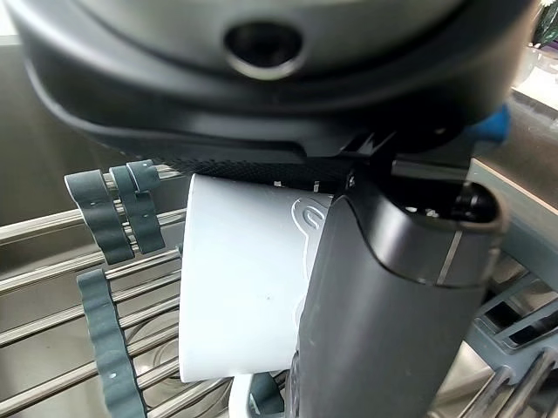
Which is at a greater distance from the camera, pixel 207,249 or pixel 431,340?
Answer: pixel 207,249
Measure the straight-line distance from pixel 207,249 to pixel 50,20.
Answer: ~61 mm
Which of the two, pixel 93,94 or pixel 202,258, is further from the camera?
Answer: pixel 202,258
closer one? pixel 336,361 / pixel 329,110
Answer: pixel 329,110
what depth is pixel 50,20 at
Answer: ~40 mm
